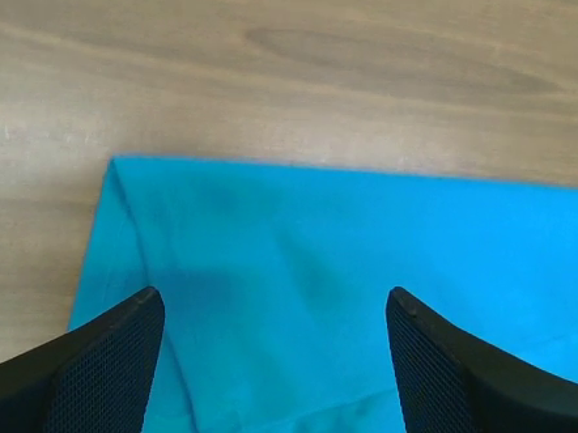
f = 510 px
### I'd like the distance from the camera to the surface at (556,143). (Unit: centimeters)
Approx. 25.0cm.

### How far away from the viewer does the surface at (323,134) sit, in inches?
Approx. 8.4in.

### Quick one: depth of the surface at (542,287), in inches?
Approx. 9.9in.

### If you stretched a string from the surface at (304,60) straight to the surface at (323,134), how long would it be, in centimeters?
Approx. 3.0cm.

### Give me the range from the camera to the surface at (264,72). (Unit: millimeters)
Approx. 205mm.

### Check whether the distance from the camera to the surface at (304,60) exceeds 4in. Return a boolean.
True

